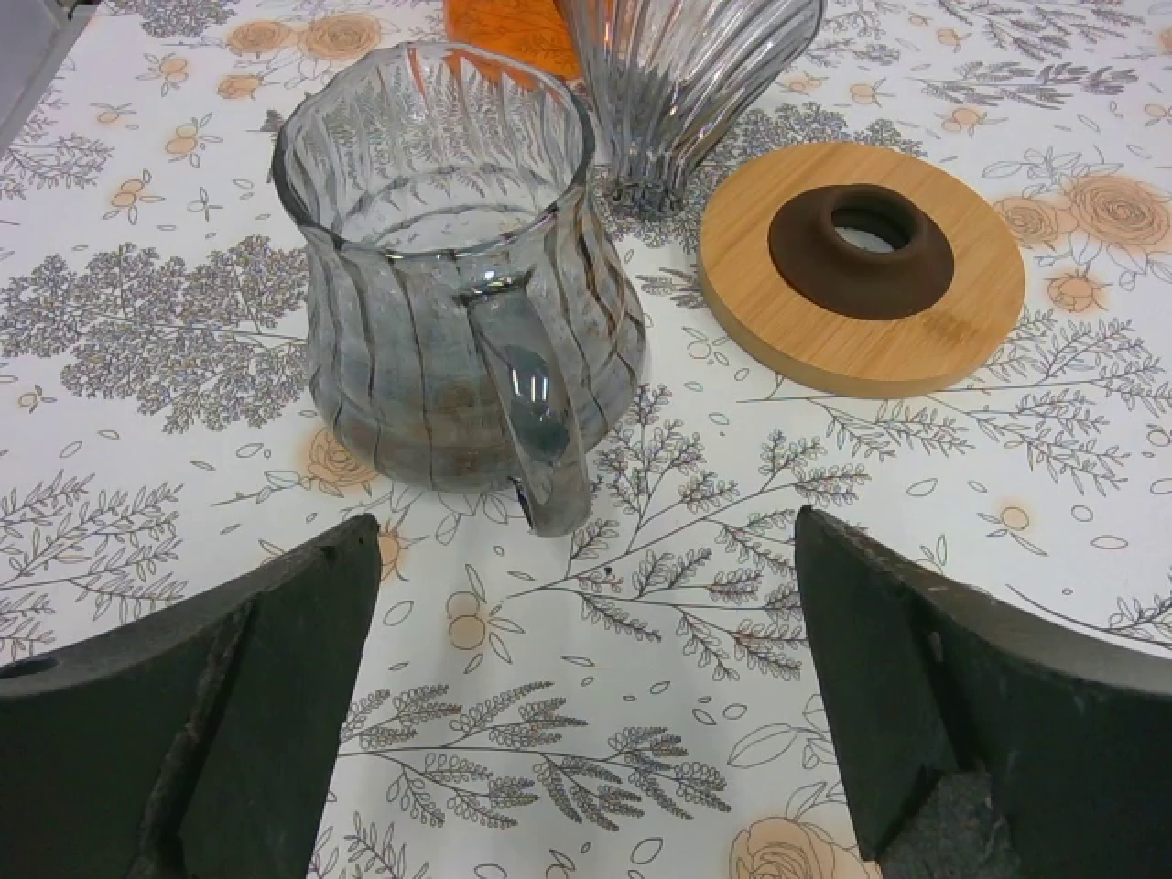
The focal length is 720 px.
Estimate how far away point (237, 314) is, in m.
0.266
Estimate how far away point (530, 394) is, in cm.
15.3
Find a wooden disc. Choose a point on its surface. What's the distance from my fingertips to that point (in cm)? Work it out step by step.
Where the fingertips would meet: at (587, 536), depth: about 14.9 cm
Wooden disc: at (832, 352), depth: about 24.5 cm
Ahead = object depth - fingertip depth = 24.5 - 14.9 = 9.6 cm
Right of the fingertips: about 8.3 cm
Down from the fingertips: about -5.0 cm
Total distance = sqrt(ahead^2 + right^2 + down^2) = sqrt(9.6^2 + 8.3^2 + (-5.0)^2) = 13.6 cm
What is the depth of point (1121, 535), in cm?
22.3
